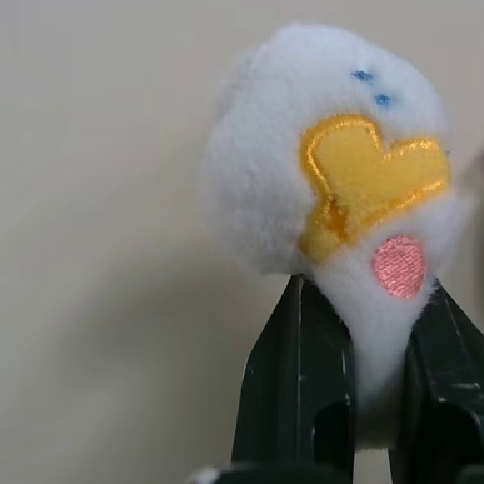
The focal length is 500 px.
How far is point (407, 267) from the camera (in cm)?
7.1
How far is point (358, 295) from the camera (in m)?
0.069
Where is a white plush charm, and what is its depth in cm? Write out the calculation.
Pixel: (327, 171)
Edges: (207, 195), (439, 261)
Size in the image = √((439 - 207)² + (261 - 195)²) = 241 px
True size ≈ 3.7 cm
Depth = focal length × true size / size in the image = 500 × 3.7 / 241 = 7.7 cm
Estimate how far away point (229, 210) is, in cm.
7.6
